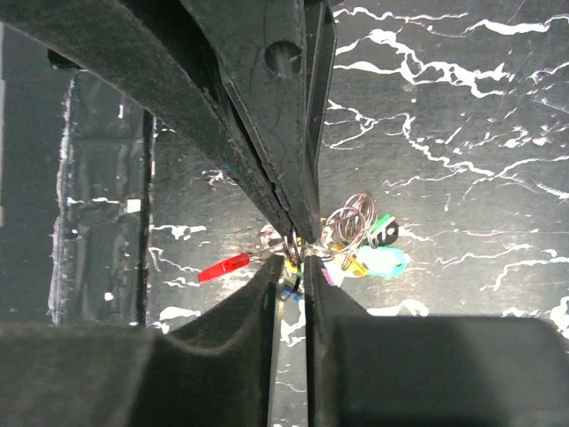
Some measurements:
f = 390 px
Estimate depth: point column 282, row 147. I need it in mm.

103 mm

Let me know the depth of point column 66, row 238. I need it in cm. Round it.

32 cm

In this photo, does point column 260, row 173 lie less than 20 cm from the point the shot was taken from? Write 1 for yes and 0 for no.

1

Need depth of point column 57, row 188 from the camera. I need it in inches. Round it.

13 in

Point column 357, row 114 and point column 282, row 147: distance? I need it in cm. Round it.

21 cm

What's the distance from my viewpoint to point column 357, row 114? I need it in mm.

300 mm

